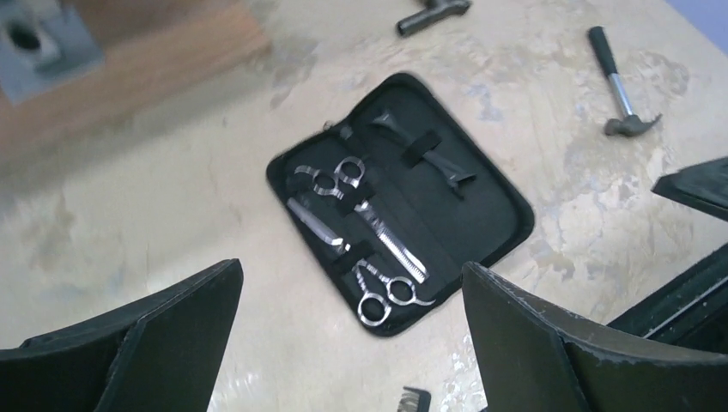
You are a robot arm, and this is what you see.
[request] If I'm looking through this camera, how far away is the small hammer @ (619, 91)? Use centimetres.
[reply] About 44.4 cm.
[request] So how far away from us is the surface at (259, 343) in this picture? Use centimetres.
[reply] About 31.8 cm.
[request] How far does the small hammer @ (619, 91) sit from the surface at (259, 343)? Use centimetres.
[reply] About 49.3 cm.
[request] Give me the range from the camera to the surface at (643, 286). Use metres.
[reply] About 0.362 m.
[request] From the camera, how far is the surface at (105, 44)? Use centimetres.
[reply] About 41.4 cm.
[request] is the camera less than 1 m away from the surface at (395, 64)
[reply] Yes.
